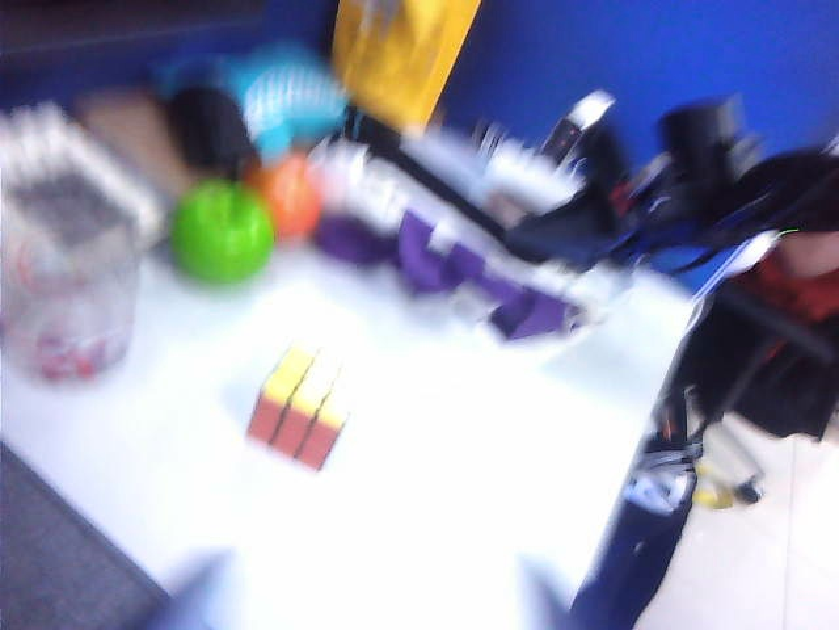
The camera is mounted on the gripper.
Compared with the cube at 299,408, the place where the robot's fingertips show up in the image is lower.
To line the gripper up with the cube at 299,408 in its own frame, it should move 7.5cm left and 15.0cm down.
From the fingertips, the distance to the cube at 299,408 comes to 28.5cm.
